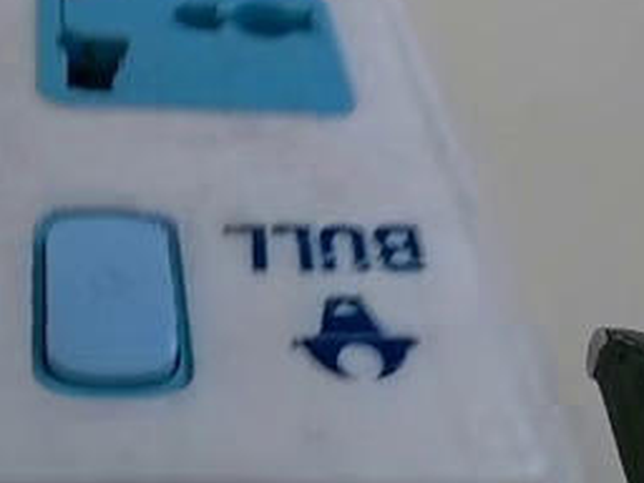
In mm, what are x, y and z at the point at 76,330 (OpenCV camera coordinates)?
(-19, 7, 75)

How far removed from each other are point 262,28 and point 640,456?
0.059 metres

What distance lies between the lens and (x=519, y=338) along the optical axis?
0.282 ft

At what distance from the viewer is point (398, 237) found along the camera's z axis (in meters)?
0.091

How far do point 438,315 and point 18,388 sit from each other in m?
0.035

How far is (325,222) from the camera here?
0.295 feet

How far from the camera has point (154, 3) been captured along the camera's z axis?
10.8 centimetres

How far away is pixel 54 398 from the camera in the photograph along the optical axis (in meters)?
0.072

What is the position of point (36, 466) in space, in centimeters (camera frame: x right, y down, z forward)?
(-2.0, 1.6, 6.8)

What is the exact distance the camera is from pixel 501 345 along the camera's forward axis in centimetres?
8.5

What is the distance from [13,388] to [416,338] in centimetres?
3.3

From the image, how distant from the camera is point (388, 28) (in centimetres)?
11.4

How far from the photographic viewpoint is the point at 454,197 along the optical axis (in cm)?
9.7

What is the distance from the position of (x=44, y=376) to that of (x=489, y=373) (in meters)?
0.035

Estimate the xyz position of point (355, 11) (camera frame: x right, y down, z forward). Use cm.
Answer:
(0.3, -2.6, 11.5)

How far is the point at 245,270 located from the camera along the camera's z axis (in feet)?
0.277

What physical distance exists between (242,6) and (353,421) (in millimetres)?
53

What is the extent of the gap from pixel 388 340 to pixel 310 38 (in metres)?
0.040
